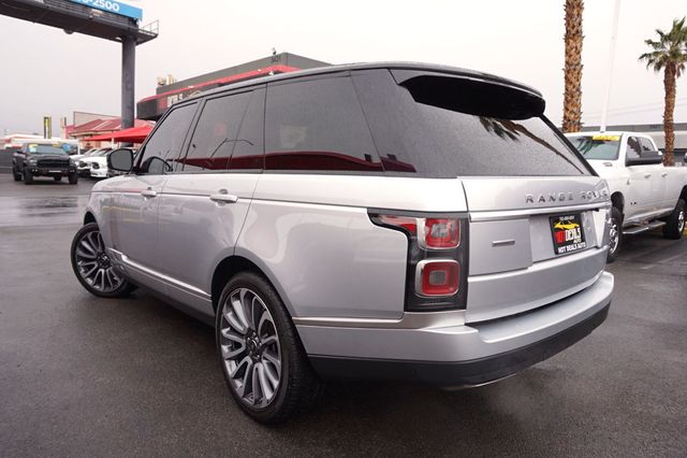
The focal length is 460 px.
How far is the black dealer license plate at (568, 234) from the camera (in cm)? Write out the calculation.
Opposite edges: (563, 215), (570, 252)
Actual size ~ 16.6 cm
Apparent size = sqrt((570 - 563)**2 + (252 - 215)**2) = 38 px
Distance from the camera = focal length * actual size / apparent size = 460 * 16.6 / 38 = 200.9 cm
